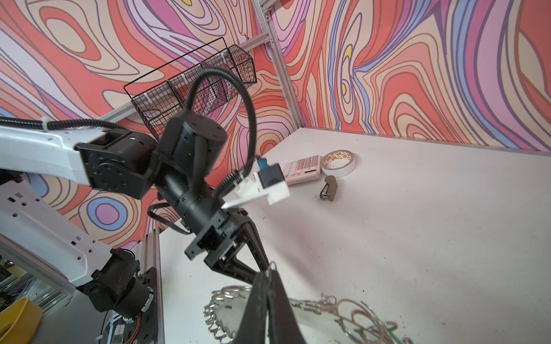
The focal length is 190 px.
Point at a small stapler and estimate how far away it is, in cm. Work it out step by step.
Position in the image: (329, 188)
Edges: (325, 199), (333, 176)
Size in pixels = sqrt((333 - 325)^2 + (199 - 176)^2) = 24 px
True size ≈ 6.0 cm
Distance from the camera = focal length * true size / size in pixels = 190 * 6.0 / 24 = 47.5 cm
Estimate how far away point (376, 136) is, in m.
0.590
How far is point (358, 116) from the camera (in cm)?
65.1
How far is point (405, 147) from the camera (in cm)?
49.9
